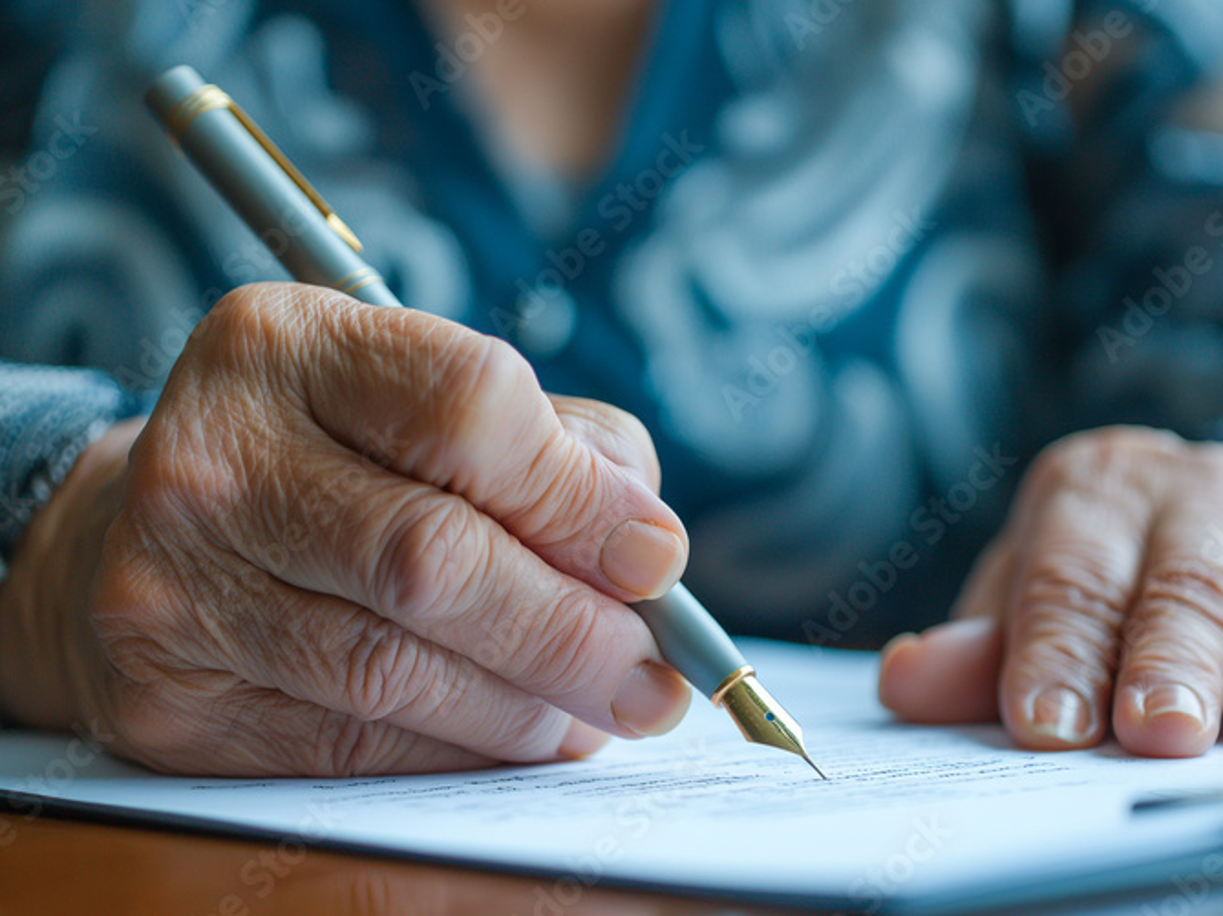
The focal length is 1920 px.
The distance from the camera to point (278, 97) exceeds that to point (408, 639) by 0.149 meters.
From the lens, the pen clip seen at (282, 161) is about 0.292 meters away.
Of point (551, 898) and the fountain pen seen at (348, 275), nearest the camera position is point (551, 898).
